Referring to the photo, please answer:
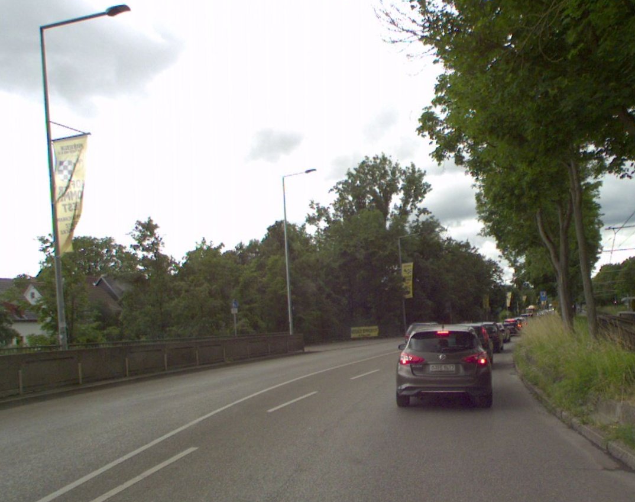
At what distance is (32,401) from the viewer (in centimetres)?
1267

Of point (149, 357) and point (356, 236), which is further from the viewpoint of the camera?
point (356, 236)

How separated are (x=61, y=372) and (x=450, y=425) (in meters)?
10.3

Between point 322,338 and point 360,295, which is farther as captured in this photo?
point 360,295

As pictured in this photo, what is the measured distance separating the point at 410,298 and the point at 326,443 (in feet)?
197

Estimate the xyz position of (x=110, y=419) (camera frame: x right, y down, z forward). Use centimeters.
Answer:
(-350, 287, 991)

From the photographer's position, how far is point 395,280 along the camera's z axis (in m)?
56.8

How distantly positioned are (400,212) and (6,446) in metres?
72.8

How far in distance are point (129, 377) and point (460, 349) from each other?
35.0ft

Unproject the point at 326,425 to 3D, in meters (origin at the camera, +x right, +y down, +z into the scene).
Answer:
(0.17, 2.65, 8.57)

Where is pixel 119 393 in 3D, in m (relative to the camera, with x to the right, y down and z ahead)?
(-4.69, 3.42, 14.01)

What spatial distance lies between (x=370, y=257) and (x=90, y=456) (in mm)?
50869

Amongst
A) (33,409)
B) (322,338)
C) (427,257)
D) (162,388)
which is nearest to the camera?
(33,409)

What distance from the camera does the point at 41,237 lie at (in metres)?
26.0

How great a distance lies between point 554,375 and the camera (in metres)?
10.9

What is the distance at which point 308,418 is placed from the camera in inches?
366

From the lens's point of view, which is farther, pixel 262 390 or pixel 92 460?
pixel 262 390

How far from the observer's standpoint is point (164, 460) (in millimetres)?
6610

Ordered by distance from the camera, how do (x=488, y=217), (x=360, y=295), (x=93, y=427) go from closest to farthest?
1. (x=93, y=427)
2. (x=488, y=217)
3. (x=360, y=295)

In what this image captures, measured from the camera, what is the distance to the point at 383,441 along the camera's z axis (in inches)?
285

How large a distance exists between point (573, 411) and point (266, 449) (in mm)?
4634

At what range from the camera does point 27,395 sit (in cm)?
1289

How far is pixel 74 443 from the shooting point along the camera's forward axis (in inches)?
314
